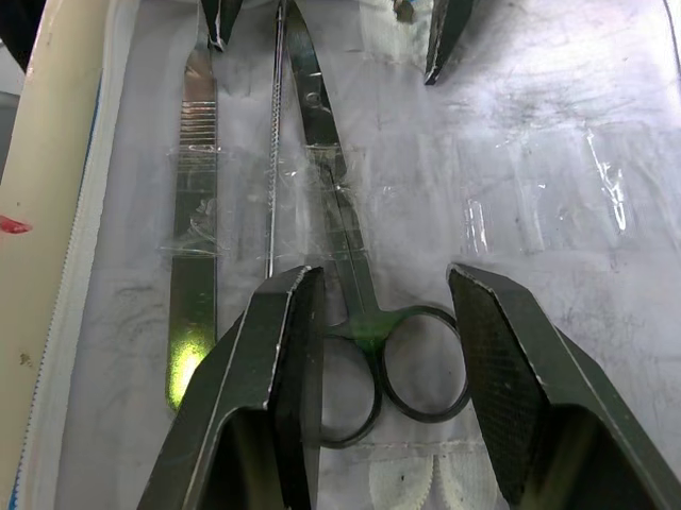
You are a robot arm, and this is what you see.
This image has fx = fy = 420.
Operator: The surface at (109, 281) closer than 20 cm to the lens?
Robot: Yes
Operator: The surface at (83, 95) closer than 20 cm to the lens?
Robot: Yes
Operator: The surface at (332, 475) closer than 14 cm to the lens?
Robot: Yes
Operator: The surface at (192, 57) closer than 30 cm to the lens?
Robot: Yes
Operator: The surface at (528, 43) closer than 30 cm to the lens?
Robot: Yes
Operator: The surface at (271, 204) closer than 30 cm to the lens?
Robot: Yes
